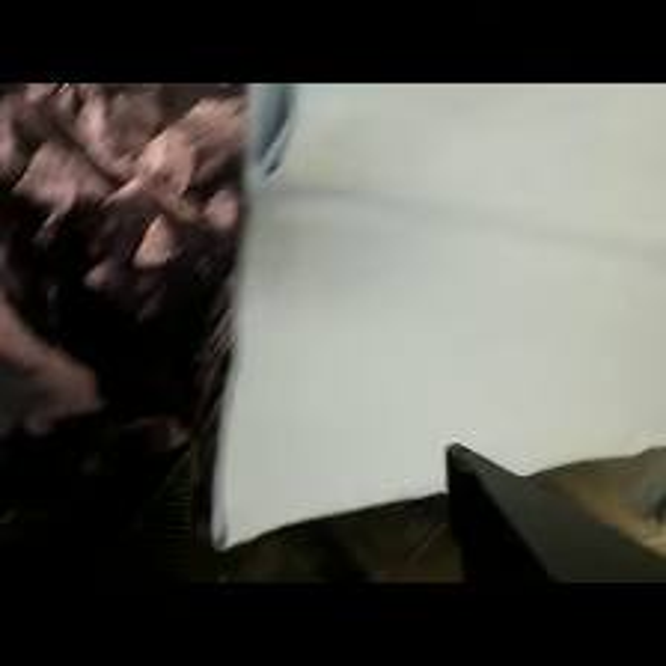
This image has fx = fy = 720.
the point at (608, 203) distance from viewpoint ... 40.9 cm
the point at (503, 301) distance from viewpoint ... 39.2 cm
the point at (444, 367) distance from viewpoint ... 38.6 cm
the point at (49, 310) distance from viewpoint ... 25.0 cm
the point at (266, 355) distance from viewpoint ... 31.3 cm
